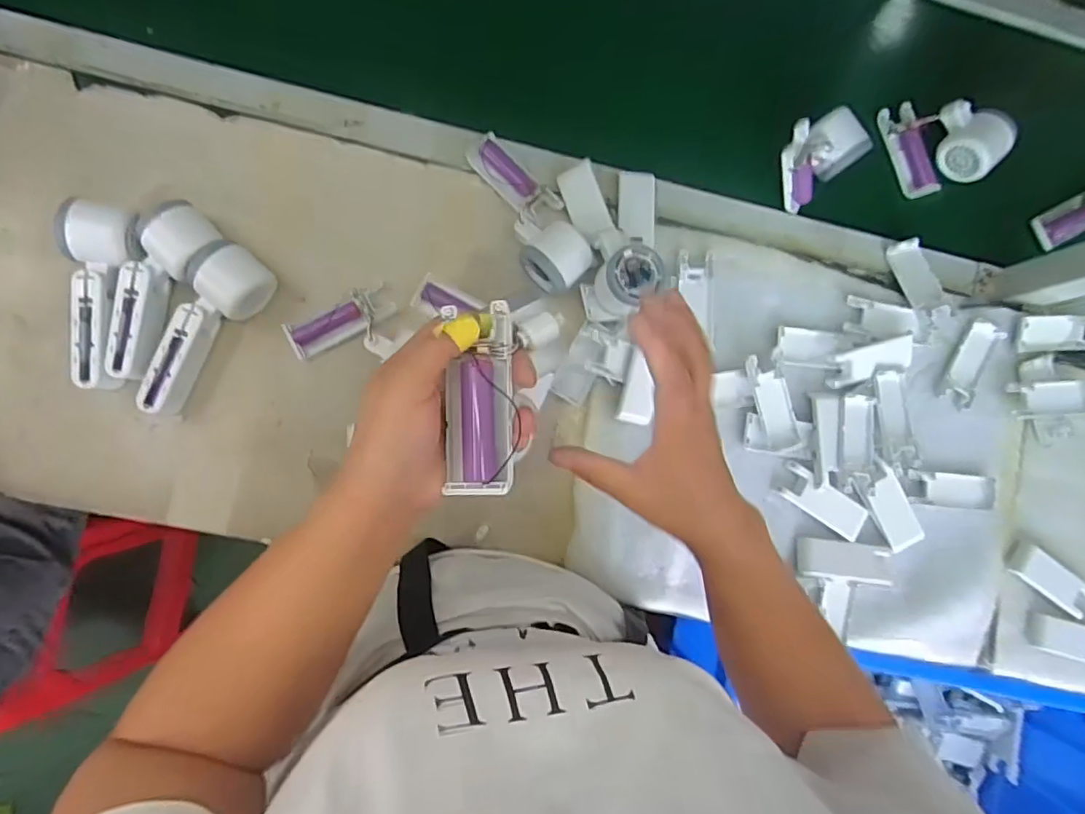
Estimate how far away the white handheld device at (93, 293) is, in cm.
52.6
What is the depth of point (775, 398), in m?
0.599
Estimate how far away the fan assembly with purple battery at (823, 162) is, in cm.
60.2
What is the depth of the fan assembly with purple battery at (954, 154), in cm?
64.7
